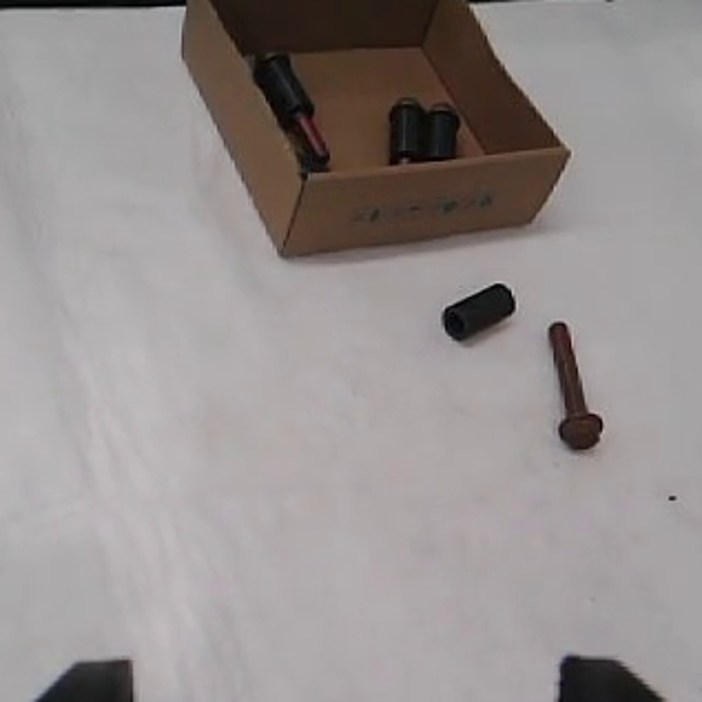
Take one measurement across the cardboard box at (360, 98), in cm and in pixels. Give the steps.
True span ≈ 16.4 cm
Endpoints: (212, 116), (511, 80)
Apparent span = √((511 - 212)² + (116 - 80)²) = 301 px
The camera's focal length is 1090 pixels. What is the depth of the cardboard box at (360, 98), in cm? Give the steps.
Depth = focal length × true span / apparent span = 1090 × 16.4 / 301 = 59.4 cm
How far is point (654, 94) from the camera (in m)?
0.695
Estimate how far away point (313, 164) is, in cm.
57.0
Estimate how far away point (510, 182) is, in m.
0.560
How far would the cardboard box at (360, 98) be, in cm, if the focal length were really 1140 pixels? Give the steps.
Depth = focal length × true span / apparent span = 1140 × 16.4 / 301 = 62.1 cm
